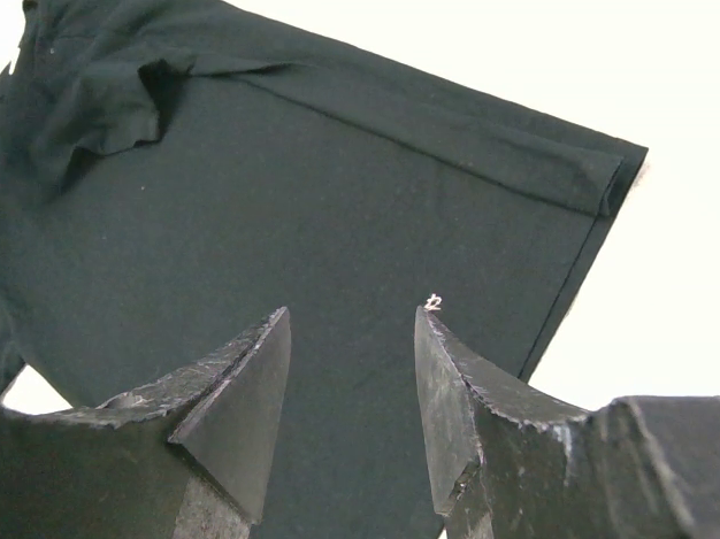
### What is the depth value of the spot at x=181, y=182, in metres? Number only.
0.440

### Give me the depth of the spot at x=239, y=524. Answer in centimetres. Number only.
9.4

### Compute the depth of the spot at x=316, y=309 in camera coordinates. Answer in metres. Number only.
0.371

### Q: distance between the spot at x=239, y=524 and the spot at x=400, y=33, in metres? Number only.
0.402

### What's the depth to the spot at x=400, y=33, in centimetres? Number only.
39.4

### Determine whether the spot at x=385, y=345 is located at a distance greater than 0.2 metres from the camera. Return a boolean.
True

